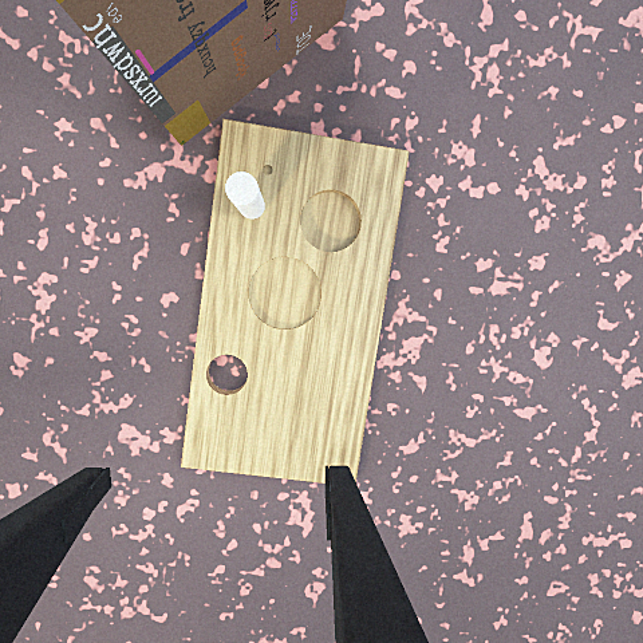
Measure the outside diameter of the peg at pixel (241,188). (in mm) 12
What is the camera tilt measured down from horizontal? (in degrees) 83
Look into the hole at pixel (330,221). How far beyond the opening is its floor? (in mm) 7
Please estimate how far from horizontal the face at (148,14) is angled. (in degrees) 90
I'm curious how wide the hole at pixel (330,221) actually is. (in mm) 29
